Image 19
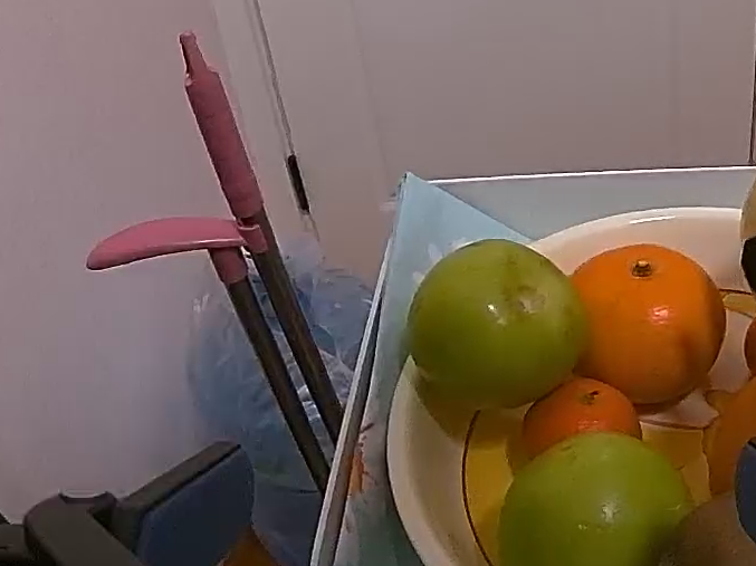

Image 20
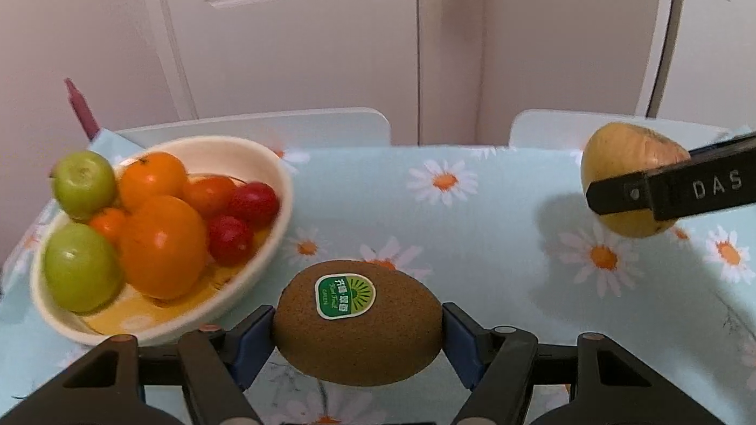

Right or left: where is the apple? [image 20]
left
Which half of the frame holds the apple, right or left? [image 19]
right
